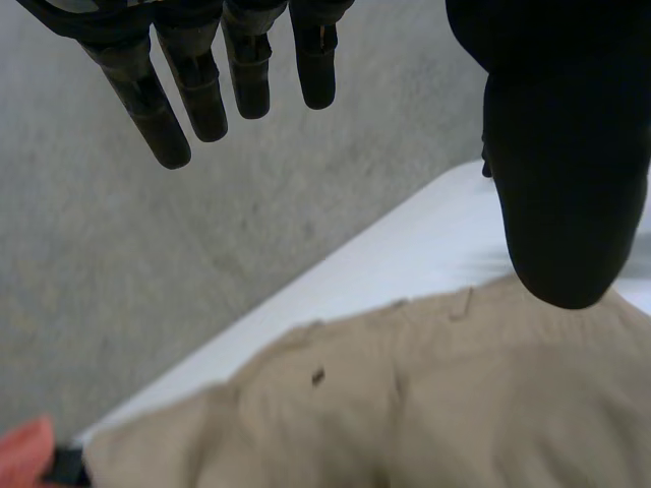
1. From this vantage point, how far off is the surface at (75, 294)? Give it in inches.
24.7 inches
2. Checking: how far is the surface at (79, 316) from the surface at (35, 405)? Give it in inches.
5.6 inches
3. In three-dimensional space, how far apart are the surface at (293, 177) and the surface at (255, 263)? Give it in inches.
7.5 inches
4. What's the spatial distance between the surface at (75, 294) and the surface at (123, 311)? Give it in inches.
3.0 inches
5. Which one is closer to the lens, the surface at (123, 311) or the surface at (293, 177), in this image?
the surface at (123, 311)
6. Do you think the surface at (79, 316) or the surface at (255, 263) is closer to the camera?
the surface at (79, 316)
7. distance camera the surface at (36, 40)
Give it in inches.
23.8 inches
8. What's the distance to the surface at (35, 405) from the camera position? Give it in inches.
23.8 inches
